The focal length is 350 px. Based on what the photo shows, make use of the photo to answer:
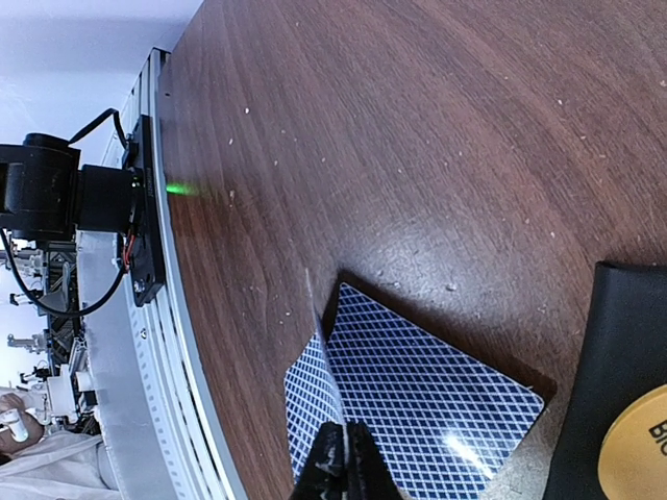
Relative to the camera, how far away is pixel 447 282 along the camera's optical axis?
113mm

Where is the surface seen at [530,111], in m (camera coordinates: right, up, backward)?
(0.061, 0.043, -0.095)

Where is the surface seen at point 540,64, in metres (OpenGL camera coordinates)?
(0.066, 0.060, -0.091)

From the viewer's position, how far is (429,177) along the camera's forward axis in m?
0.12

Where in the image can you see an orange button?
(637,453)

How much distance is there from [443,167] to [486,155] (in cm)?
1.6

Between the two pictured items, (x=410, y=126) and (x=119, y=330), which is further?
(x=119, y=330)

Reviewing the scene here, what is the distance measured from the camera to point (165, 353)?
269 millimetres

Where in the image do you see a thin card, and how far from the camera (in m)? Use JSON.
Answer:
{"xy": [319, 344], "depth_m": 0.142}

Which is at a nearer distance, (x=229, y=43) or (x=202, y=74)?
(x=229, y=43)

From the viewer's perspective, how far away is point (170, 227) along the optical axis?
0.879 feet

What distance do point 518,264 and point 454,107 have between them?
0.189ft

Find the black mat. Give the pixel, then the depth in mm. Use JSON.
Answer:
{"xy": [615, 323], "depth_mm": 67}

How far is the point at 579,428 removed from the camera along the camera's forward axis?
0.238 feet

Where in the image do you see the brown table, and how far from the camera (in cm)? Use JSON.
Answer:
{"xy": [417, 136], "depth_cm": 12.3}

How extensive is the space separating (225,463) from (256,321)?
0.395 ft

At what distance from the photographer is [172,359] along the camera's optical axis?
0.26 metres

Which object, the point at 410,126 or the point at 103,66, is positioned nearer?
the point at 410,126

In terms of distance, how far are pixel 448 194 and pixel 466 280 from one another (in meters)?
0.03

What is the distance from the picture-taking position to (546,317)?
9.1cm

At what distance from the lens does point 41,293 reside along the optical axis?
2.34m
